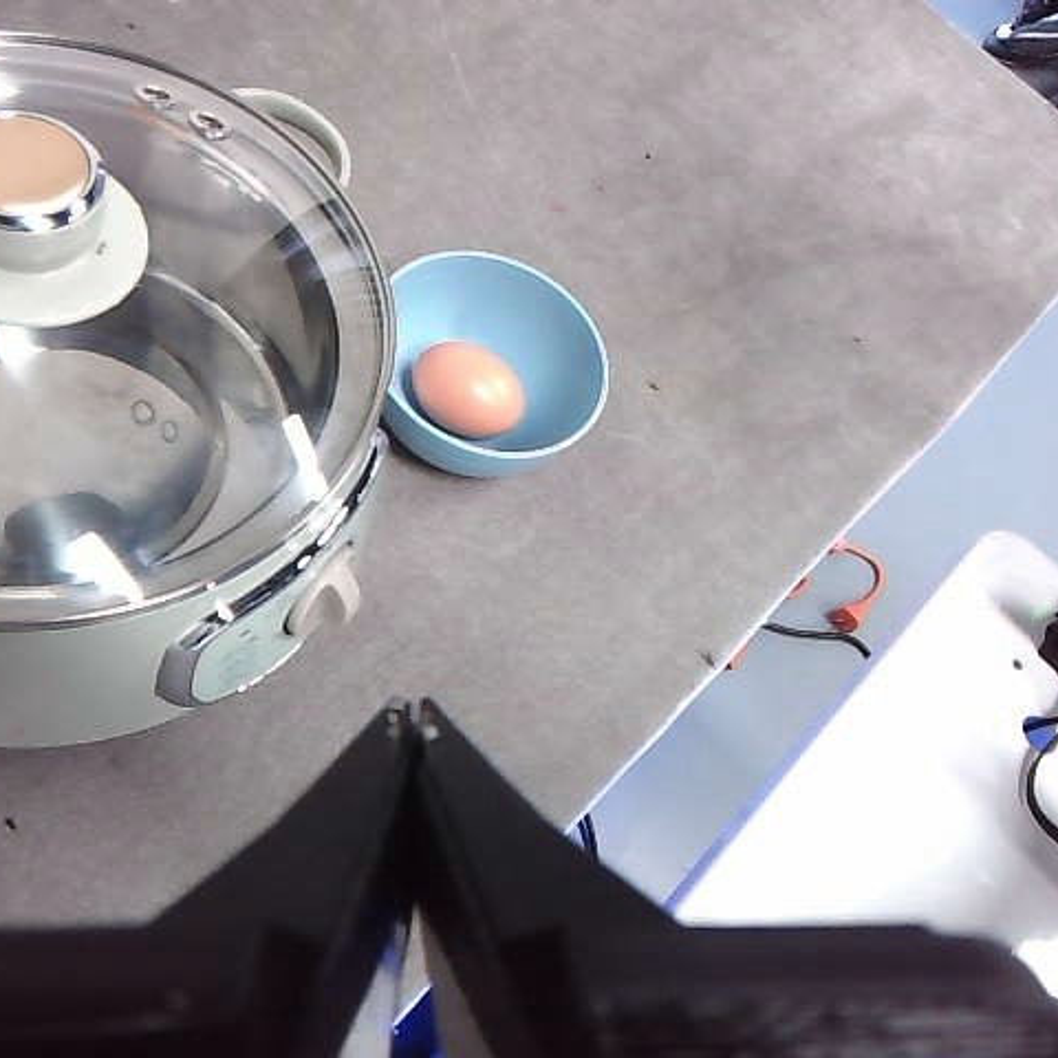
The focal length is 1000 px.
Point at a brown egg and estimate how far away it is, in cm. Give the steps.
Location: (466, 389)
Edges: (425, 348), (506, 429)
Size in pixels = √((506 - 425)² + (429 - 348)²) = 115 px
Actual size ≈ 5.6 cm
Depth = focal length · actual size / size in pixels = 1000 · 5.6 / 115 = 48.7 cm
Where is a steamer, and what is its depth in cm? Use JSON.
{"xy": [23, 642], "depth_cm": 28.6}
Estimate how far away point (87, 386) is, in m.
0.425
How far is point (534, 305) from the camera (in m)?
0.510
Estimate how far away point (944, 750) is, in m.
0.525
